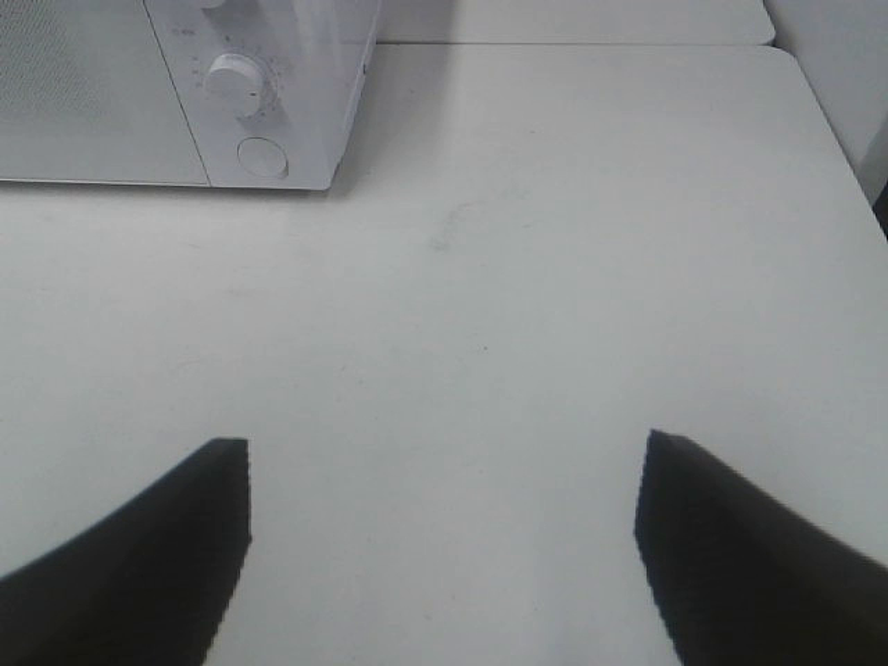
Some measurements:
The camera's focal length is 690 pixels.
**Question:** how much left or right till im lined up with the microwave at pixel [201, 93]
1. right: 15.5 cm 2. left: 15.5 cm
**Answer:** 2

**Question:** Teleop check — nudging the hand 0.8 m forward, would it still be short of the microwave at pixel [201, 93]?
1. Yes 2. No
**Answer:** 2

